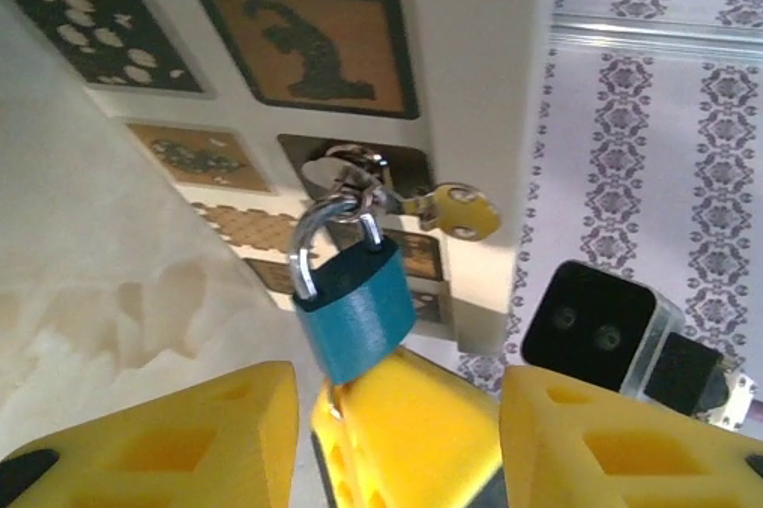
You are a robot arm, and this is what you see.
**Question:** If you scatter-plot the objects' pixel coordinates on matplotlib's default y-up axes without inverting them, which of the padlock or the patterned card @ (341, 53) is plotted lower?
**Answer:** the patterned card

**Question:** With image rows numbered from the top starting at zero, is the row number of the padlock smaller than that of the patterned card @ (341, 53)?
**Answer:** no

